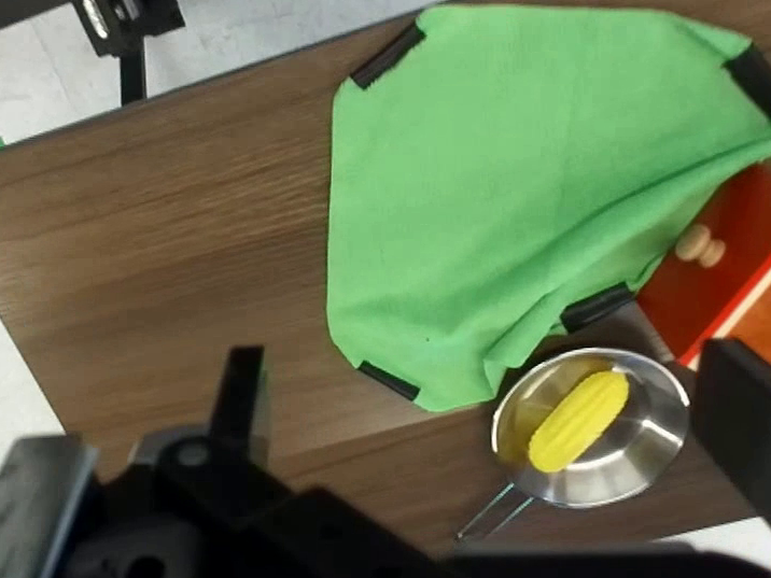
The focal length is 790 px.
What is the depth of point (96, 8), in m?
0.394
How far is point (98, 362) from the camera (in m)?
0.567
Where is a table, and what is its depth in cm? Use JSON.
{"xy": [146, 253], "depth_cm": 52.8}
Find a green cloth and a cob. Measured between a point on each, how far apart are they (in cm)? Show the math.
Green cloth: at (502, 166), depth ≈ 50.7 cm
Cob: at (578, 422), depth ≈ 56.2 cm
Difference in the image plane ≈ 18.6 cm
Depth difference = 56.2 − 50.7 = 5.5 cm
Distance = √(difference in the image plane² + depth difference²) = √(18.6² + 5.5²) = 19.4 cm
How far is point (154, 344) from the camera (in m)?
0.560
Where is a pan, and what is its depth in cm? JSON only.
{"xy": [657, 445], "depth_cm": 58.6}
